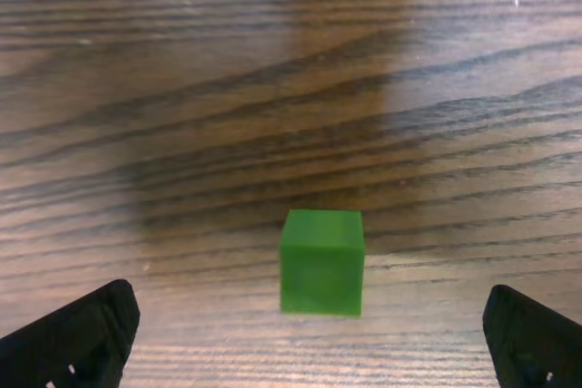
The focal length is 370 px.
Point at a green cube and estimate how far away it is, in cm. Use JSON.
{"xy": [321, 261], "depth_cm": 10.7}
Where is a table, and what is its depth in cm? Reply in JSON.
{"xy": [511, 120], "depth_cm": 11.7}
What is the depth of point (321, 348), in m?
0.152
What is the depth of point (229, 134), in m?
0.125
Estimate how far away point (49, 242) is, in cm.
14.5
